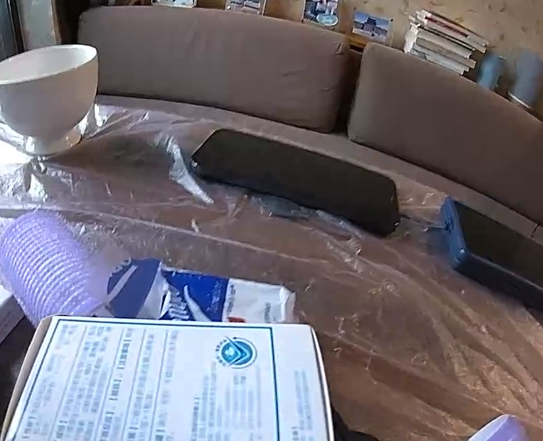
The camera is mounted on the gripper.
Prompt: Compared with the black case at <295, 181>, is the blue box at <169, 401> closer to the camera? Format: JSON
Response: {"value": true}

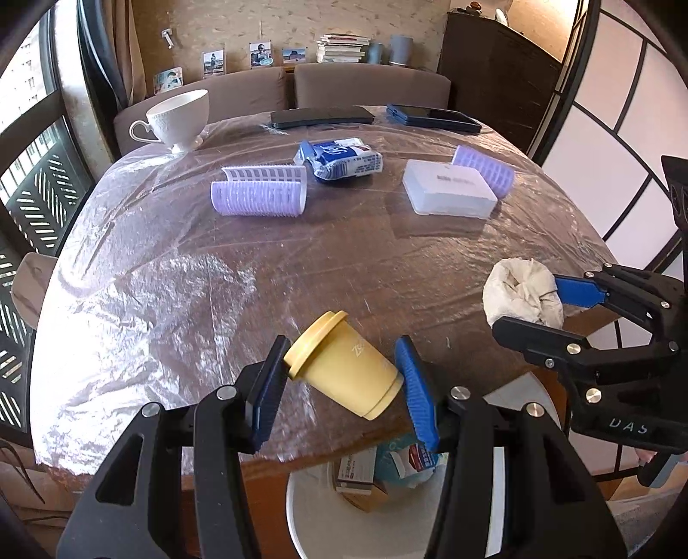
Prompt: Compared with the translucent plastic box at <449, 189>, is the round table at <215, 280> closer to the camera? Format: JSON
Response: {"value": true}

